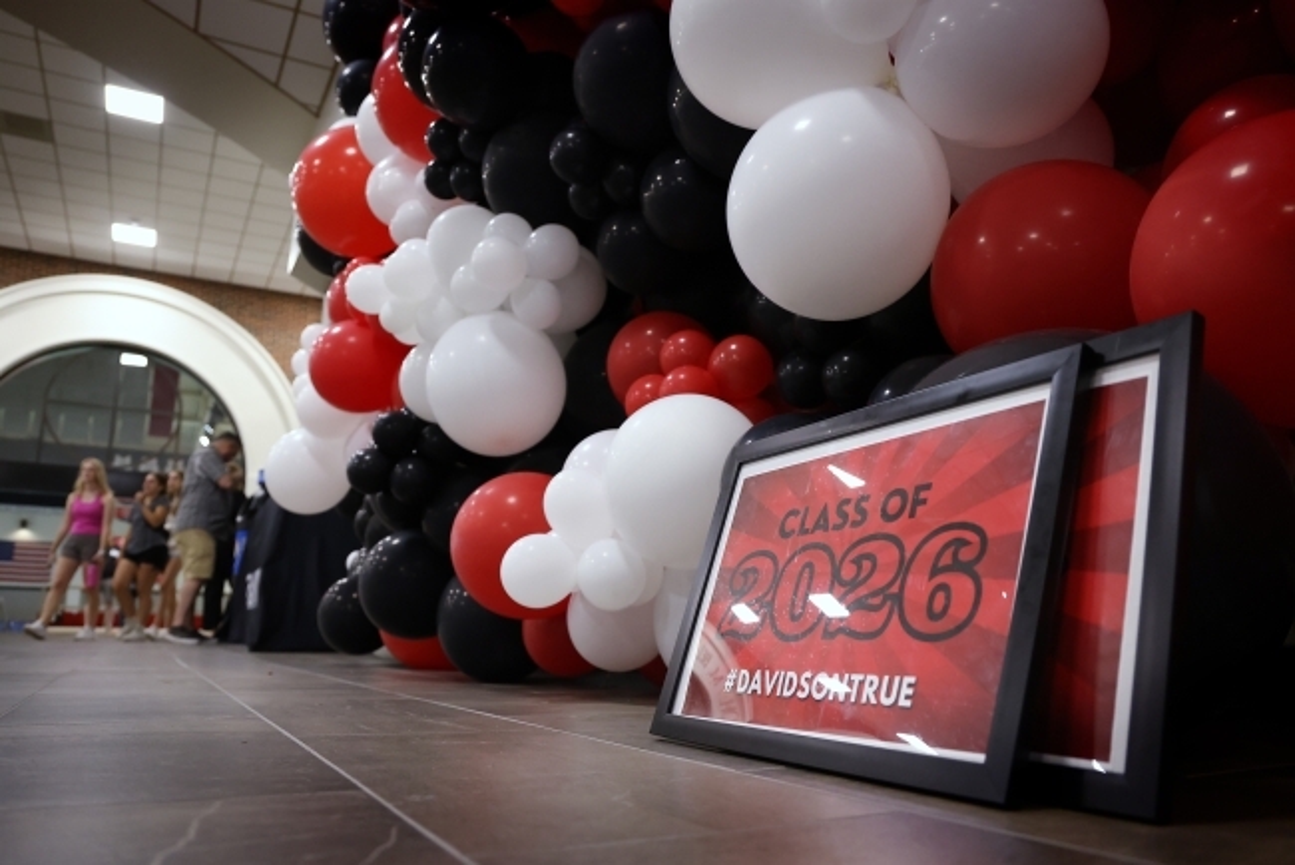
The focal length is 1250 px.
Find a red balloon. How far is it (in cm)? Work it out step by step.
Location: (1038, 254)
Endpoints: (935, 309), (1148, 196)
Size in pixels = √((1148 - 935)² + (309 - 196)²) = 241 px
Actual size ≈ 29.4 cm
Depth = focal length × actual size / size in pixels = 1250 × 29.4 / 241 = 152.5 cm
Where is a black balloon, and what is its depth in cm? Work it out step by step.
Location: (626, 80)
Endpoints: (626, 148), (628, 14)
Size in pixels = √((628 - 626)² + (148 - 14)²) = 134 px
Actual size ≈ 21.5 cm
Depth = focal length × actual size / size in pixels = 1250 × 21.5 / 134 = 200.6 cm
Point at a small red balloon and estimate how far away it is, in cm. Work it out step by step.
Location: (495, 539)
Endpoints: (489, 608), (509, 475)
Size in pixels = √((509 - 489)² + (608 - 475)²) = 134 px
Actual size ≈ 24.0 cm
Depth = focal length × actual size / size in pixels = 1250 × 24.0 / 134 = 223.9 cm
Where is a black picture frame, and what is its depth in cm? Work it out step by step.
Location: (1154, 584)
Endpoints: (1122, 816), (1178, 317)
Size in pixels = √((1178 - 1122)² + (816 - 317)²) = 502 px
Actual size ≈ 43.1 cm
Depth = focal length × actual size / size in pixels = 1250 × 43.1 / 502 = 107.3 cm
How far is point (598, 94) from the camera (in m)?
2.024
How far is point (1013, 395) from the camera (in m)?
1.255
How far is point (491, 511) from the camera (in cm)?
222.9
